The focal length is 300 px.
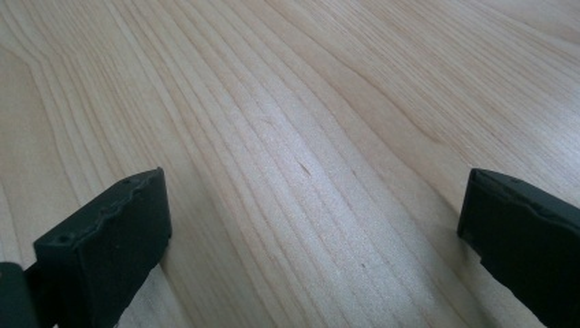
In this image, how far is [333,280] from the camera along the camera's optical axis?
0.290 ft

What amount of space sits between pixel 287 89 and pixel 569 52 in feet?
0.406

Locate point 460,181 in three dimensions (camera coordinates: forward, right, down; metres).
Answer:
(0.102, 0.059, 0.006)

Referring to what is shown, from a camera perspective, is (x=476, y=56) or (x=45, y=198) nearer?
(x=45, y=198)

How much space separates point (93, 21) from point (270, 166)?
0.115 metres

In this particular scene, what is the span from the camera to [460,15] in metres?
0.139

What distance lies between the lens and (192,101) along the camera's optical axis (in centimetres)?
11.8

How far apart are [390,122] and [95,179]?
0.358 feet

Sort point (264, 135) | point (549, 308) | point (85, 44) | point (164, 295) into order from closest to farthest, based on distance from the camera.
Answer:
point (549, 308) < point (164, 295) < point (264, 135) < point (85, 44)

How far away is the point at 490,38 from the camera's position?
13.3 centimetres

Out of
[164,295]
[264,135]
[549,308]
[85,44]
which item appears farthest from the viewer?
[85,44]

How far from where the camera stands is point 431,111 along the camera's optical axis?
115 mm

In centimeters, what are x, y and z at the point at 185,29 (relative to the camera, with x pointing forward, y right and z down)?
(13.6, -4.8, -6.2)

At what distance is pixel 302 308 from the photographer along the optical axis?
0.085m

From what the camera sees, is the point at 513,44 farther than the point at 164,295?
Yes

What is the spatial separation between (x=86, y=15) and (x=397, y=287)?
6.94 inches

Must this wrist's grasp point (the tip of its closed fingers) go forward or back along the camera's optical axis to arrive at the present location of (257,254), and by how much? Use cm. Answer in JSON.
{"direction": "back", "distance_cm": 2.1}

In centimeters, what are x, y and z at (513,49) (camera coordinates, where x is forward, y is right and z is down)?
(12.9, 9.9, -5.0)

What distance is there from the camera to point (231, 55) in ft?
0.423

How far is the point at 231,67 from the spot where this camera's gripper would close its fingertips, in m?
0.059

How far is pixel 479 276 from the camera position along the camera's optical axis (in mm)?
89

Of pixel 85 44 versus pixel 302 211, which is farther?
pixel 85 44

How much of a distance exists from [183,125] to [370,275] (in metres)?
0.084

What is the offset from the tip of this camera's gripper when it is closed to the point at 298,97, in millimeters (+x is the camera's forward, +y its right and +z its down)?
(6, -5, -33)

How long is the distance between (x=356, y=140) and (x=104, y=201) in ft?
0.266

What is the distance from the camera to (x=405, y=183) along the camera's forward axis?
102mm

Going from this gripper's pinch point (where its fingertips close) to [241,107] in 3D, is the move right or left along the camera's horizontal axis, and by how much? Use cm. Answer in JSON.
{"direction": "left", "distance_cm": 2.7}
